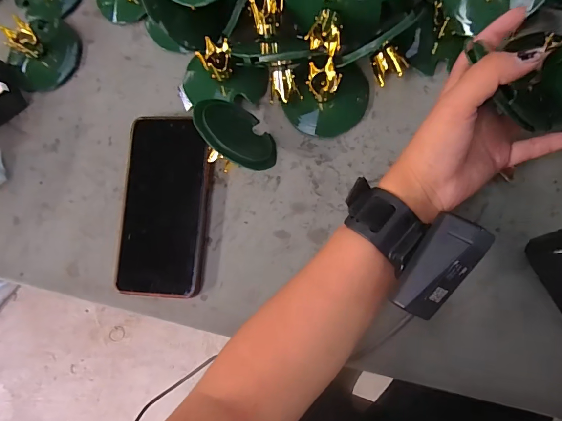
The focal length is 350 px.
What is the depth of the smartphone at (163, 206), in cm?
32.3
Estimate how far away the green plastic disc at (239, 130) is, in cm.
29.5
